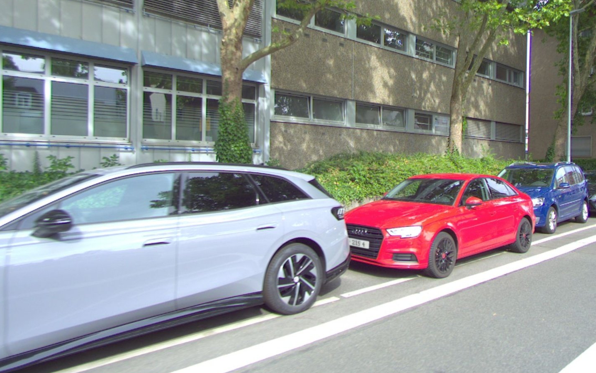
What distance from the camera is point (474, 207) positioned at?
6148mm

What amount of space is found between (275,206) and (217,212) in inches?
26.0

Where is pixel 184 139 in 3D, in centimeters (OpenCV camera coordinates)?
(-354, -143, 1309)

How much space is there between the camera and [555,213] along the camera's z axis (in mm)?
8086

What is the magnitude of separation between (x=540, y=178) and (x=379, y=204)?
7.90m

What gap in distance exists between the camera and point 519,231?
710 centimetres

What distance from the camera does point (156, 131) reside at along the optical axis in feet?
41.3

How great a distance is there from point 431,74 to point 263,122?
1133cm

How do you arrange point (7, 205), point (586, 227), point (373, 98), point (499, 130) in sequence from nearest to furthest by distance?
point (7, 205)
point (586, 227)
point (373, 98)
point (499, 130)

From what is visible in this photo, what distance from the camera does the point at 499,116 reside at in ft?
85.0

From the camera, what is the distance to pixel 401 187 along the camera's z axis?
7355 millimetres

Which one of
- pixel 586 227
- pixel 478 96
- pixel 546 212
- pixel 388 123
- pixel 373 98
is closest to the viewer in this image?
pixel 546 212

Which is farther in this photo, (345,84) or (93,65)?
(345,84)

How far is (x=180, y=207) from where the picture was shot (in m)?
3.79

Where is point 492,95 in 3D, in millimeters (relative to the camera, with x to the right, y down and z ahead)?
(12339, -5538, 25168)

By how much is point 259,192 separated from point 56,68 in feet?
37.1

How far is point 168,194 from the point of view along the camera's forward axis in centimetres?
377

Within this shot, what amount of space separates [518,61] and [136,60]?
25579 mm

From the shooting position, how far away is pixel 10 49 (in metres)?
10.4

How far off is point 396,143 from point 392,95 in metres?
2.24

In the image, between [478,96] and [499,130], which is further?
[499,130]

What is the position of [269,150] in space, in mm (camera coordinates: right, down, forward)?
(-1012, -1286, 15067)

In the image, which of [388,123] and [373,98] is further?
[388,123]
